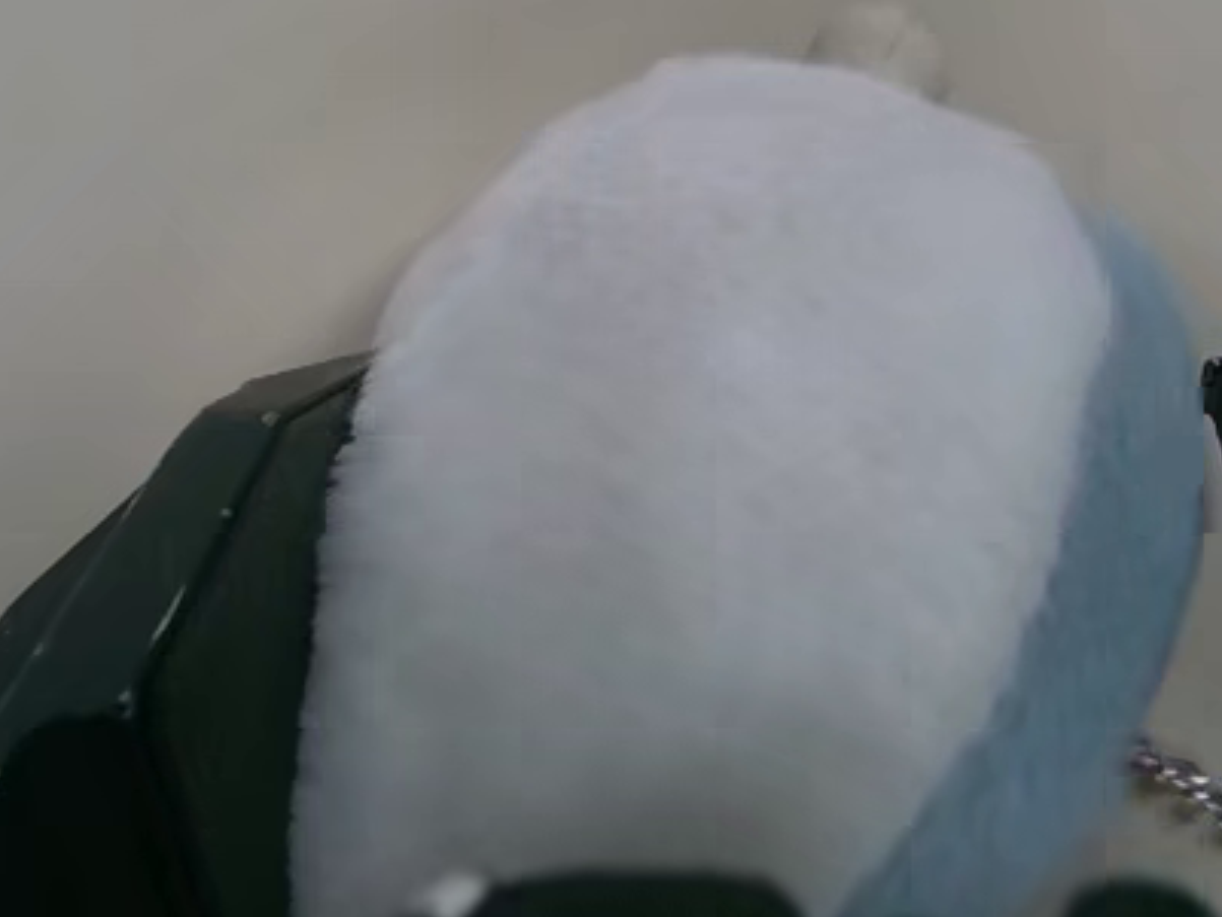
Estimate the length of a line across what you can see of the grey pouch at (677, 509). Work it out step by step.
Actual span ≈ 6.7 cm
Opposite edges: (320, 554), (1206, 444)
Apparent span = √((1206 - 320)² + (554 - 444)²) = 893 px
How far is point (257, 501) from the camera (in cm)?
7.0
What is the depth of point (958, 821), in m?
0.082
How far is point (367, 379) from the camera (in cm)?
8.6
